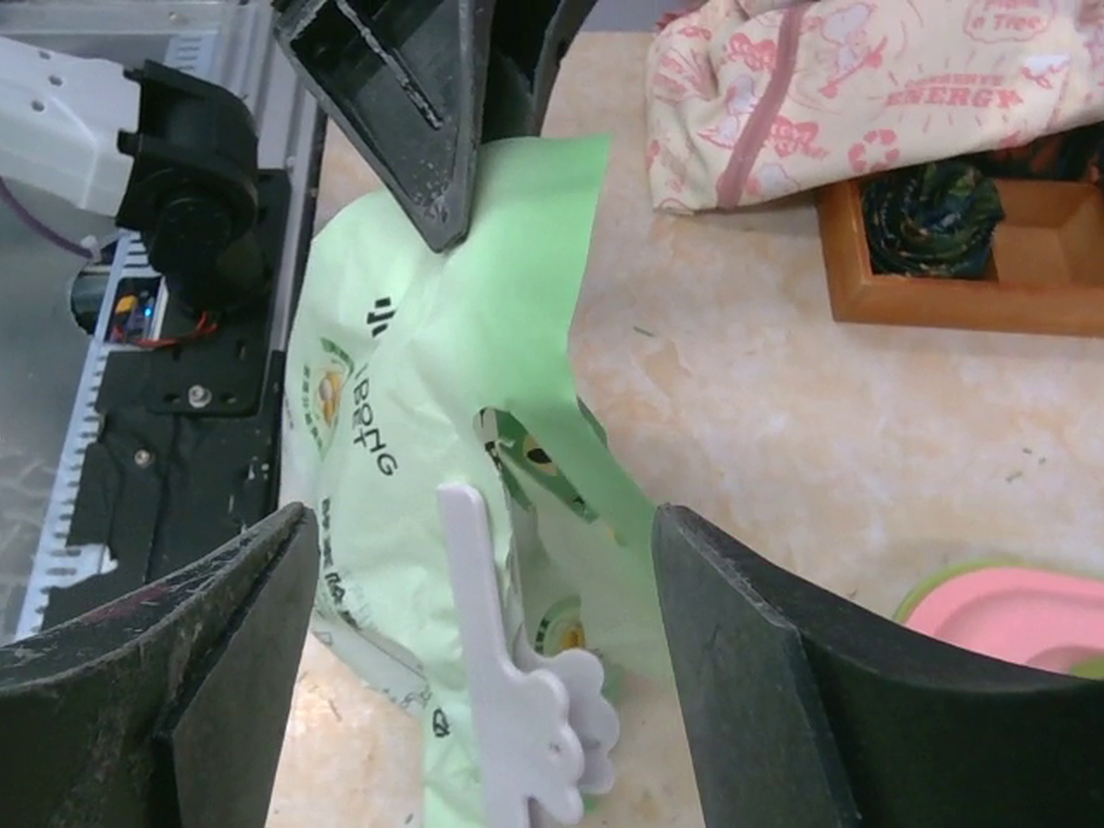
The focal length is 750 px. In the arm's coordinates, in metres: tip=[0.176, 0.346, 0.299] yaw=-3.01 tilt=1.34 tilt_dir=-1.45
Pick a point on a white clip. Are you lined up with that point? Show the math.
White clip: pixel (544, 715)
Where the gripper would land if lowered straight down: (486, 610)
Error right in the image ≈ 0.018 m
Error up in the image ≈ -0.028 m
Image right, in the arm's axes = (cos(yaw), sin(yaw)) = (cos(-3.01), sin(-3.01)) = (-0.991, -0.131)
Image up, in the arm's axes = (-sin(yaw), cos(yaw)) = (0.131, -0.991)
Move = error right × image right + error up × image up = 0.018 × (-0.991, -0.131) + (-0.028) × (0.131, -0.991) = (-0.022, 0.025) m
Goal = tip + move = (0.176, 0.346) + (-0.022, 0.025) = (0.154, 0.371) m
Distance to move = √((-0.022)² + 0.025²) = 0.033 m
Lined up (within 0.02 m)? 0.033 ≥ 0.02, so no
